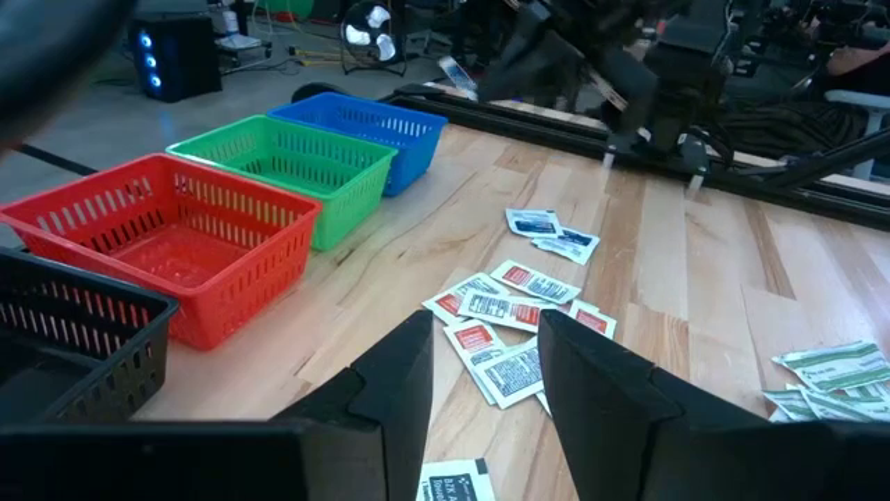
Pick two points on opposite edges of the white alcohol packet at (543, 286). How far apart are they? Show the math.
Actual span: about 6.2 cm
Endpoints: (498, 268), (572, 299)
Span in pixels = sqrt((572 - 498)^2 + (299 - 268)^2) = 80 px
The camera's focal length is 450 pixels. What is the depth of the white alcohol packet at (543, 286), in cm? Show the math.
Distance = focal length * actual span / span in pixels = 450 * 6.2 / 80 = 34.9 cm
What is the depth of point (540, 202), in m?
0.47
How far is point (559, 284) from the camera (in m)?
0.35
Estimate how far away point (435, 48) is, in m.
4.59
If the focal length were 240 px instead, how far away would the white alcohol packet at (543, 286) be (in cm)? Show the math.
Distance = focal length * actual span / span in pixels = 240 * 6.2 / 80 = 18.6 cm
